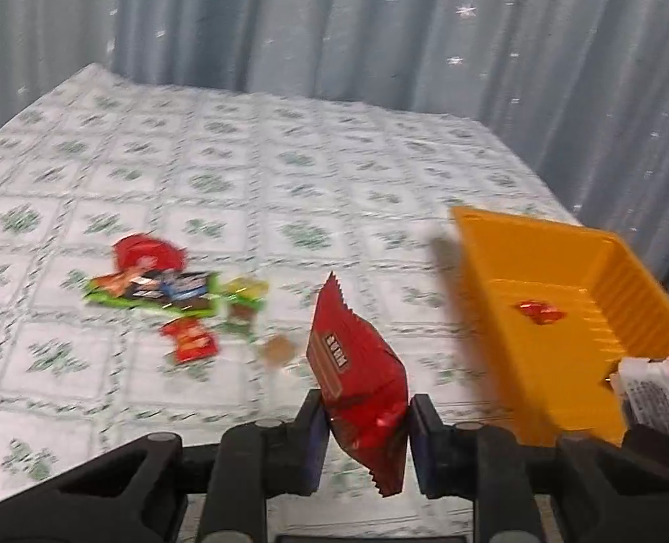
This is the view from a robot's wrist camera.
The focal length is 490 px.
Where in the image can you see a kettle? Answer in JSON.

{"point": null}

